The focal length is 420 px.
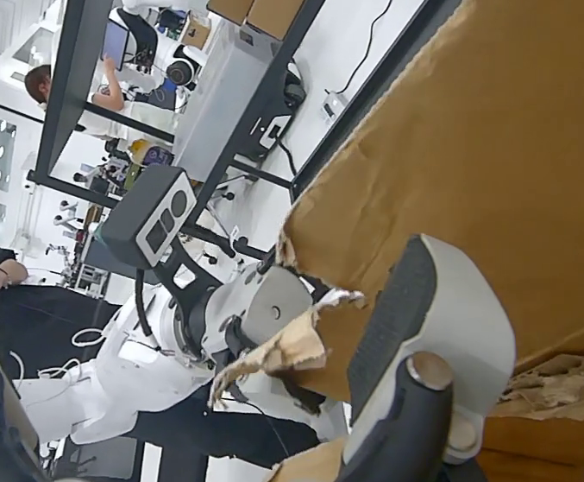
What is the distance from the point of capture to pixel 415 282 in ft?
0.31

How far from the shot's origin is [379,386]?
8.3cm

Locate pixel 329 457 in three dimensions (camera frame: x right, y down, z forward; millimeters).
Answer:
(20, 125, 251)

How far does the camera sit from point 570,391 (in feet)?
0.69

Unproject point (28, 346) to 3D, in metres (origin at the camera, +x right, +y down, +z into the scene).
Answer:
(-0.522, 0.223, 0.767)

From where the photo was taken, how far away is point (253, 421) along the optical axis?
103.8 cm

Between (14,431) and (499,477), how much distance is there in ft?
0.86

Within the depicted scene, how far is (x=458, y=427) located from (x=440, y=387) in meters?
0.01

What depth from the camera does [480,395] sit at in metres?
0.08

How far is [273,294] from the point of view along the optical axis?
0.868 feet

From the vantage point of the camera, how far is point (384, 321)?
0.10m

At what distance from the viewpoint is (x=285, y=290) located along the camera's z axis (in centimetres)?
26.8

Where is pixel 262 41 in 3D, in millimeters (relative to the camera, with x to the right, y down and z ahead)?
(-45, -310, 657)

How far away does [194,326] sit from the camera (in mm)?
299
